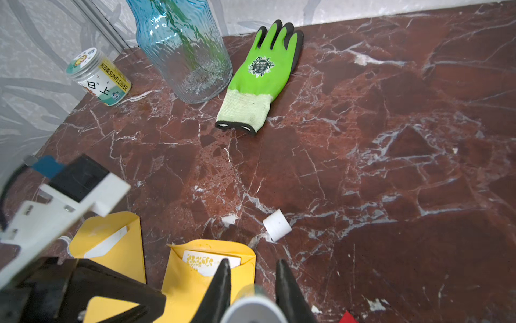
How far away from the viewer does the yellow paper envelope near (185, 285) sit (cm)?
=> 20.3 centimeters
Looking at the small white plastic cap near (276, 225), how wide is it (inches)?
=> 0.9 inches
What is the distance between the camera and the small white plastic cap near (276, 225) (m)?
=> 0.183 meters
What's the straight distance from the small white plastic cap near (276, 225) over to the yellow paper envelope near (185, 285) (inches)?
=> 4.8 inches
